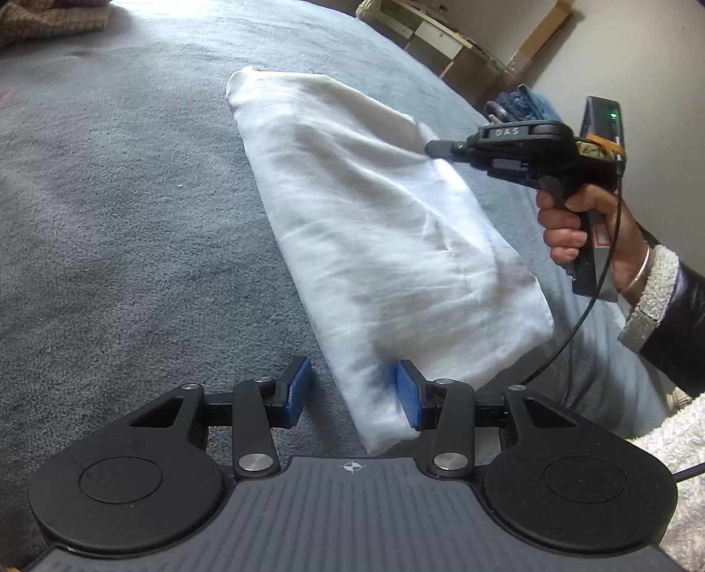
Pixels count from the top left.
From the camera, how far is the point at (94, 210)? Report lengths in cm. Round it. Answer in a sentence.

It's roughly 13 centimeters from the lens.

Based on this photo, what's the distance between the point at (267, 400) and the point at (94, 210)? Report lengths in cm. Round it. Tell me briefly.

Straight line: 14 centimeters.

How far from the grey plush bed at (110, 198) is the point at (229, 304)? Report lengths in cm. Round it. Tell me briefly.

9 centimeters

